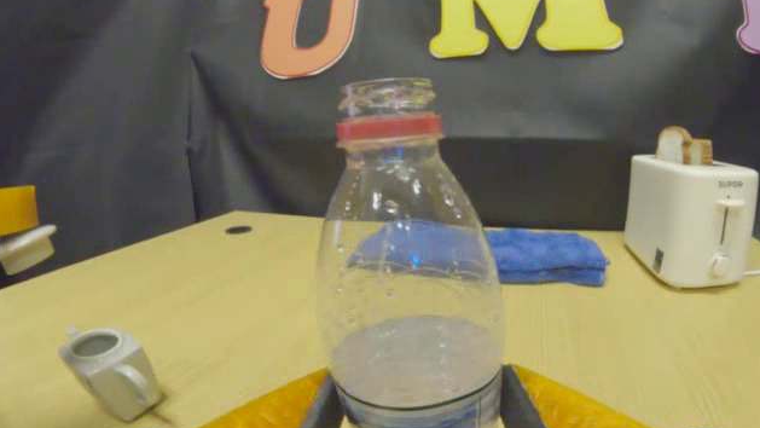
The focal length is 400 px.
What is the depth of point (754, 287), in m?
0.37
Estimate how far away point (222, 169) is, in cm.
84.4
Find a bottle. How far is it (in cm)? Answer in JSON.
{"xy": [408, 299], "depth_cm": 10.5}
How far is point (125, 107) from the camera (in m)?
0.81
